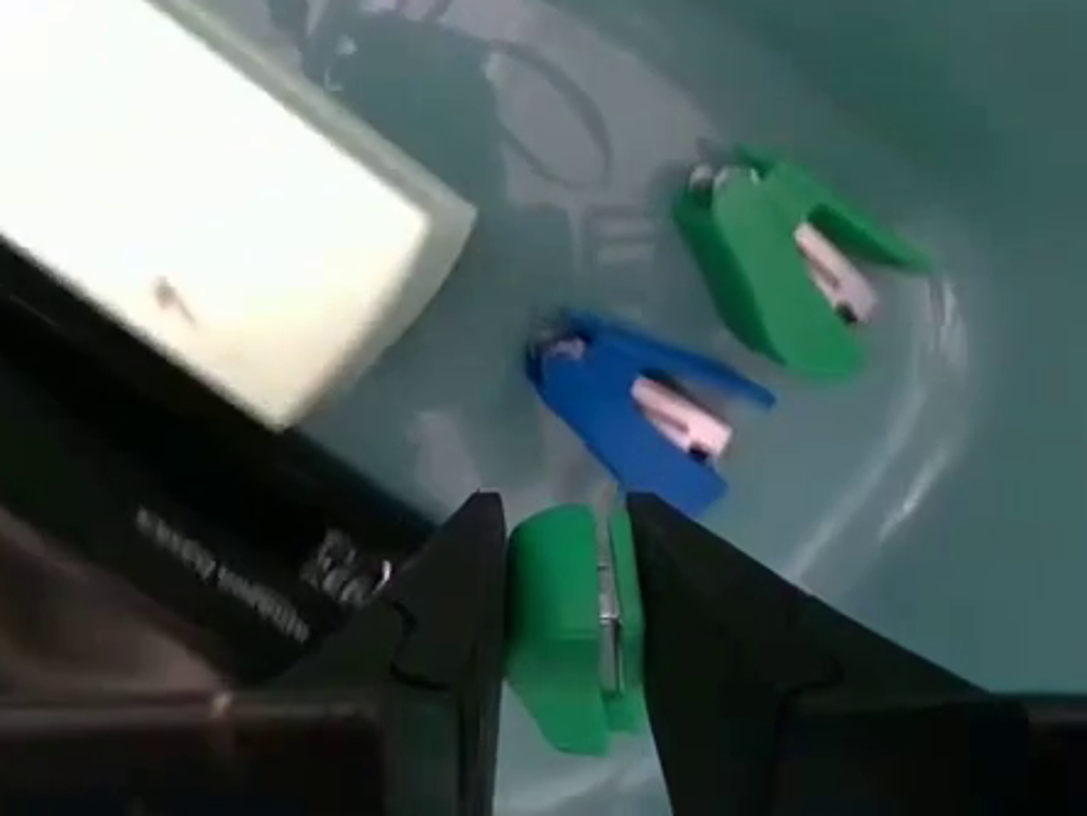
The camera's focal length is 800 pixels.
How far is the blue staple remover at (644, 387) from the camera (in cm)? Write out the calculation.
Real size ≈ 2.1 cm
Edge pixels: (603, 462), (667, 346)
Apparent size = √((667 − 603)² + (462 − 346)²) = 132 px
Depth = focal length × real size ÷ apparent size = 800 × 2.1 ÷ 132 = 12.7 cm
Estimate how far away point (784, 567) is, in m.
0.160
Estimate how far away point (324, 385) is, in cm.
8.5
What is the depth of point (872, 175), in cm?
13.6
